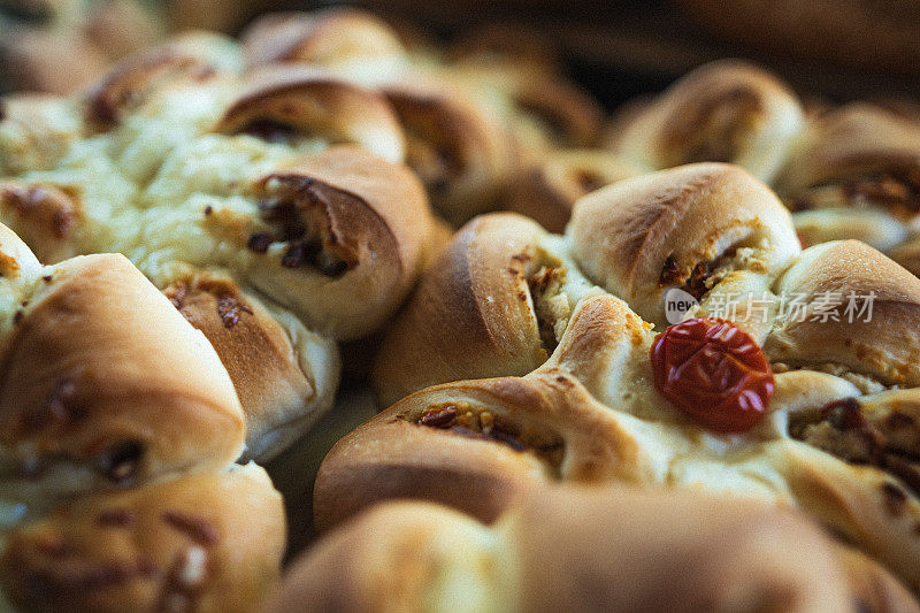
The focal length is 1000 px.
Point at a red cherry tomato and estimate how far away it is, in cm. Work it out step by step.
Location: (713, 374)
Endpoints: (660, 334), (764, 412)
Span in the image = √((764 − 660)² + (412 − 334)²) = 130 px
Real span ≈ 2.3 cm
Depth = focal length × real span ÷ span in the image = 1000 × 2.3 ÷ 130 = 17.7 cm
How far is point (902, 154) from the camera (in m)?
0.244
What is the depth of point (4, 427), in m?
0.166
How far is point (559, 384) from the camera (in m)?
0.180
